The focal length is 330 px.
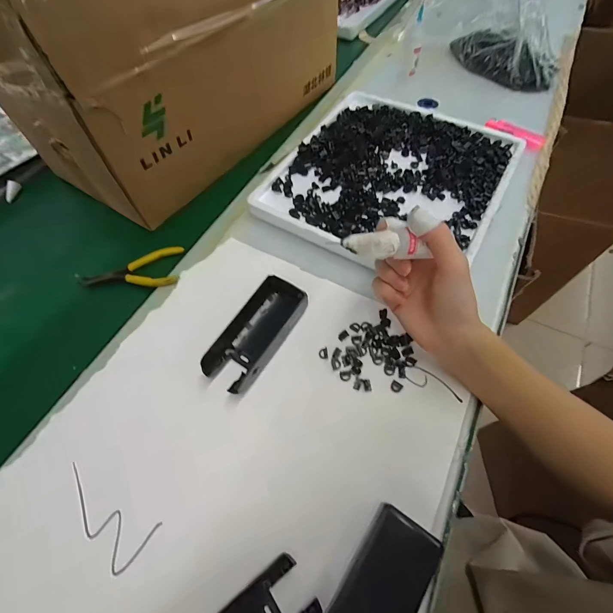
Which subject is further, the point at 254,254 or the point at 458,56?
the point at 458,56

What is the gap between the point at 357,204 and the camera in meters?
0.376

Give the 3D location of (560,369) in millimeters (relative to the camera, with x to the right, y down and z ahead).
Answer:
(822, 205, 1052)

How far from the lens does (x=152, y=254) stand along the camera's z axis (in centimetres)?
38.4

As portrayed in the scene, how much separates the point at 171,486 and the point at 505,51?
730mm

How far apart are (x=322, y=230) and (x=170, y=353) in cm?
20.2

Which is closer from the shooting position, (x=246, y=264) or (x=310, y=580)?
(x=310, y=580)

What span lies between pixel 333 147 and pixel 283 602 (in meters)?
0.453

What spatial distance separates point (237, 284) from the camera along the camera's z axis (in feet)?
1.175

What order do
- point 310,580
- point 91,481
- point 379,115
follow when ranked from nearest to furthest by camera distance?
point 310,580 → point 91,481 → point 379,115

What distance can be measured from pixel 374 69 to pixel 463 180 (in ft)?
0.995

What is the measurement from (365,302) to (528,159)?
1.006 feet

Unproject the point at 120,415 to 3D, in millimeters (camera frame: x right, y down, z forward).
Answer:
(-162, 95, 282)

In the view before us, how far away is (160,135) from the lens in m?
0.335

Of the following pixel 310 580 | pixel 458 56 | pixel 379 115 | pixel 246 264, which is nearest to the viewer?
pixel 310 580

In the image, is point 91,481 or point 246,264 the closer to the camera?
point 91,481

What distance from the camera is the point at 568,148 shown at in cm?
67.0

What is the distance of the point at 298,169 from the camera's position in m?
0.406

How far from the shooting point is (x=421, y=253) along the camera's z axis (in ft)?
0.813

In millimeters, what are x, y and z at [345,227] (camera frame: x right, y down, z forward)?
(43, -87, 359)

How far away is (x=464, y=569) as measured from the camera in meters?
0.326

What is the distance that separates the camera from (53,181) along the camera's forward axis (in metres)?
0.465

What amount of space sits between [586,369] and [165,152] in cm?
126.2
